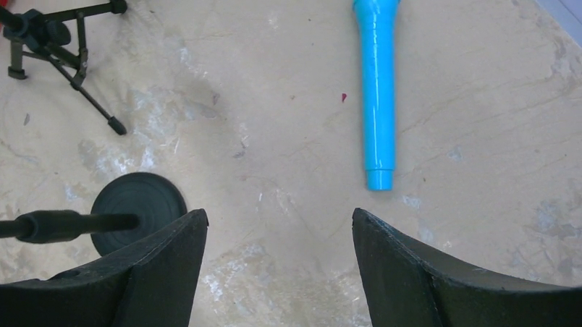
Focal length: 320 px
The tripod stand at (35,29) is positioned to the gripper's left.
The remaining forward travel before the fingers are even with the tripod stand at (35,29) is 22 cm.
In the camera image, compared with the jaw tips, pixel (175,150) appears higher.
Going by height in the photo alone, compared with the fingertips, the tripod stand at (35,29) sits higher.
